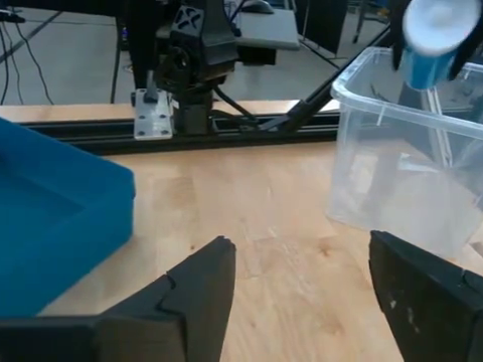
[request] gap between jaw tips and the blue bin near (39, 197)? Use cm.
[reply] That's about 34.8 cm.
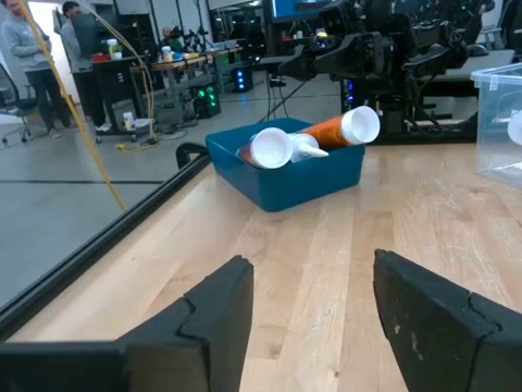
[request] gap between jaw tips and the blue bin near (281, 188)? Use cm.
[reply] That's about 37.7 cm.
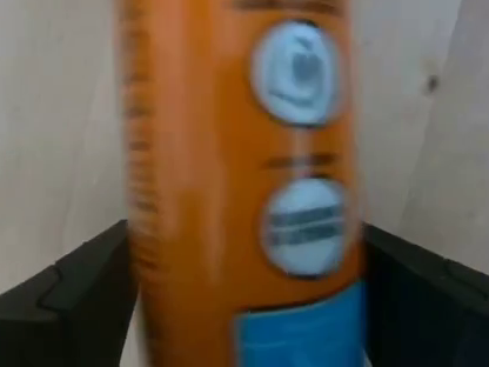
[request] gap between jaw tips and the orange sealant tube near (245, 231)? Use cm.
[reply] That's about 4.2 cm.
